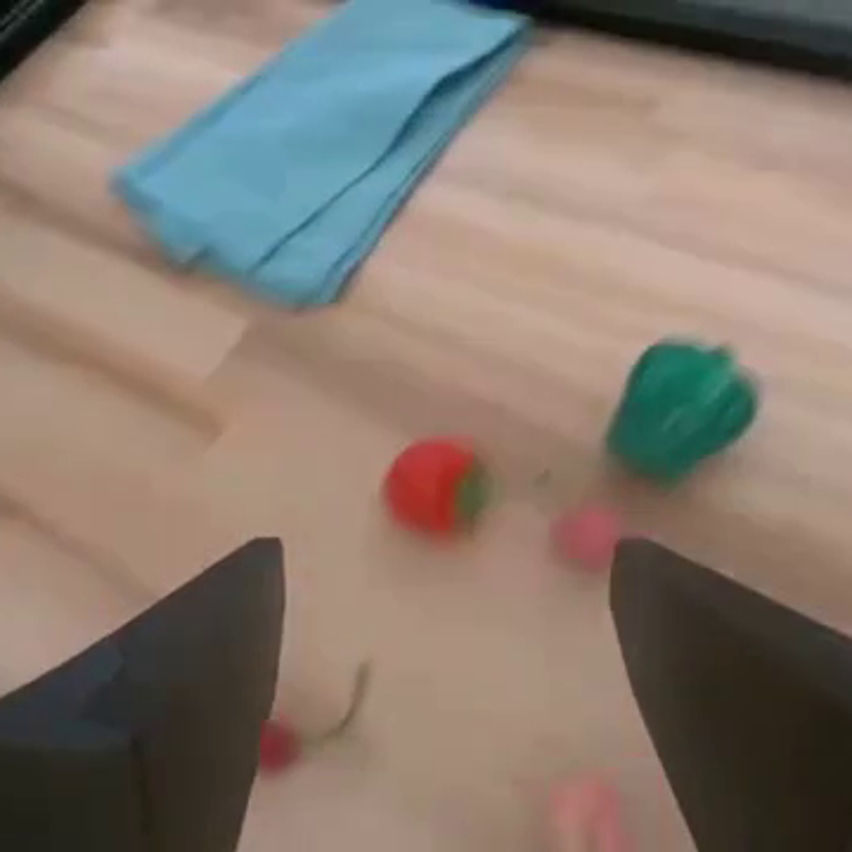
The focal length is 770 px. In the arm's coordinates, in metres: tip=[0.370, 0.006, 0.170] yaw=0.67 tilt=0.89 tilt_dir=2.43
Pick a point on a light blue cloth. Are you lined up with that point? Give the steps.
Light blue cloth: pixel (268, 190)
Spot straight below the gripper: (542, 736)
Gap right in the picture ≈ -0.120 m
Gap up in the picture ≈ 0.279 m
Picture right, in the arm's axes = (cos(yaw), sin(yaw)) = (cos(0.67), sin(0.67)) = (0.784, 0.621)
Picture up, in the arm's axes = (-sin(yaw), cos(yaw)) = (-0.621, 0.784)
Move = gap right × picture right + gap up × picture up = -0.120 × (0.784, 0.621) + 0.279 × (-0.621, 0.784) = (-0.267, 0.144) m
Goal = tip + move = (0.370, 0.006) + (-0.267, 0.144) = (0.103, 0.150) m
Distance to move = √((-0.267)² + 0.144²) = 0.303 m
Lined up (within 0.02 m)? 0.303 ≥ 0.02, so no
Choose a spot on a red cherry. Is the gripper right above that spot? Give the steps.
Red cherry: pixel (280, 749)
Spot straight below the gripper: (542, 736)
Gap right in the picture ≈ -0.097 m
Gap up in the picture ≈ -0.003 m
Picture right, in the arm's axes = (cos(yaw), sin(yaw)) = (cos(0.67), sin(0.67)) = (0.784, 0.621)
Picture up, in the arm's axes = (-sin(yaw), cos(yaw)) = (-0.621, 0.784)
Move = gap right × picture right + gap up × picture up = -0.097 × (0.784, 0.621) + (-0.003) × (-0.621, 0.784) = (-0.074, -0.063) m
Goal = tip + move = (0.370, 0.006) + (-0.074, -0.063) = (0.296, -0.057) m
Distance to move = √((-0.074)² + (-0.063)²) = 0.097 m
Lined up (within 0.02 m)? 0.097 ≥ 0.02, so no
